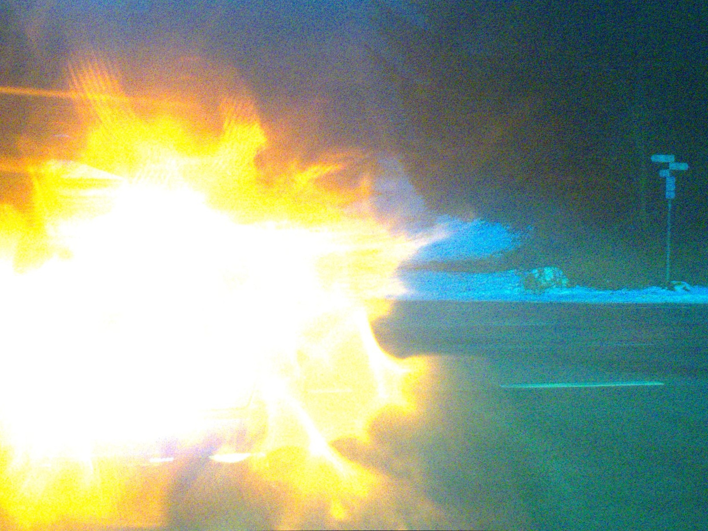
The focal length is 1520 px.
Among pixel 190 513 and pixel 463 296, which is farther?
pixel 463 296

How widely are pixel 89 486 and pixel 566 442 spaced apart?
3739 millimetres

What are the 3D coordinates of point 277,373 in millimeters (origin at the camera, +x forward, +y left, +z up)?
(7962, 402, -562)

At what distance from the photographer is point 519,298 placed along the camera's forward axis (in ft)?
106

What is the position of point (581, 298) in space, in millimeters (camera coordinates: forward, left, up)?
(30852, -4627, -656)

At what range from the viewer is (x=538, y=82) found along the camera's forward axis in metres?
43.8

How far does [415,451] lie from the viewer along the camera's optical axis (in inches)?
396

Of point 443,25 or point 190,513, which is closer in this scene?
point 190,513

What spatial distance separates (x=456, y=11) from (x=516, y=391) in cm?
3470

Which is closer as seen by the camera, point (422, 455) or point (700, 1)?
point (422, 455)

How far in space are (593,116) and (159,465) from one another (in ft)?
125

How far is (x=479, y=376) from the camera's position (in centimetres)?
1452

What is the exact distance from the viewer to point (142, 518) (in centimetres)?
775

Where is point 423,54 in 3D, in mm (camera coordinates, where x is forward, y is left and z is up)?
(47497, -2164, 6579)

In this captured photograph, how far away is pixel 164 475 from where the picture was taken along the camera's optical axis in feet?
25.4

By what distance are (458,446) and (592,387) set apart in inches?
146

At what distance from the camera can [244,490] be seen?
27.3 feet

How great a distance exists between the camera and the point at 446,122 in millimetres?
48628

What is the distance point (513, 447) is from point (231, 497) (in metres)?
2.83

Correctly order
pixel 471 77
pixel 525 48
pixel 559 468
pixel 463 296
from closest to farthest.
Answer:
1. pixel 559 468
2. pixel 463 296
3. pixel 525 48
4. pixel 471 77

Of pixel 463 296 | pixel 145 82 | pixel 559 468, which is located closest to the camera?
pixel 145 82

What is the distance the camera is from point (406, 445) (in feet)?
34.1

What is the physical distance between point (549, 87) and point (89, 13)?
49.2ft
